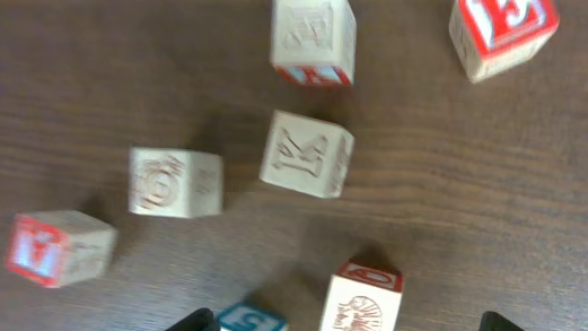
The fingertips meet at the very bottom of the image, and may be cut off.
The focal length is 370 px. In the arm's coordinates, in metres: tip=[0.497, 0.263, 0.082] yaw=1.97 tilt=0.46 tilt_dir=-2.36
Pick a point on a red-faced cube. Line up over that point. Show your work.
Red-faced cube: at (63, 241)
Spot straight below the gripper: (373, 274)
Gap right in the picture: about -0.153 m
Gap up in the picture: about 0.010 m
Picture right, in the arm's axes = (cos(yaw), sin(yaw)) = (cos(1.97), sin(1.97)) = (-0.389, 0.921)
Picture up, in the arm's axes = (-sin(yaw), cos(yaw)) = (-0.921, -0.389)
Move = gap right * picture right + gap up * picture up = -0.153 * (-0.389, 0.921) + 0.010 * (-0.921, -0.389) = (0.050, -0.145) m
New position = tip + move = (0.497, 0.263) + (0.050, -0.145) = (0.547, 0.118) m
Distance to move = sqrt(0.050^2 + (-0.145)^2) = 0.153 m
Lined up before the move (within 0.02 m)? 0.153 >= 0.02, so no
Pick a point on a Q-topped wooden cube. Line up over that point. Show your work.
Q-topped wooden cube: at (315, 22)
Spot straight below the gripper: (373, 274)
Gap right in the picture: about -0.025 m
Gap up in the picture: about 0.108 m
Picture right, in the arm's axes = (cos(yaw), sin(yaw)) = (cos(1.97), sin(1.97)) = (-0.389, 0.921)
Picture up, in the arm's axes = (-sin(yaw), cos(yaw)) = (-0.921, -0.389)
Move = gap right * picture right + gap up * picture up = -0.025 * (-0.389, 0.921) + 0.108 * (-0.921, -0.389) = (-0.090, -0.065) m
New position = tip + move = (0.497, 0.263) + (-0.090, -0.065) = (0.407, 0.198) m
Distance to move = sqrt((-0.090)^2 + (-0.065)^2) = 0.111 m
Lined up before the move (within 0.02 m)? 0.111 >= 0.02, so no
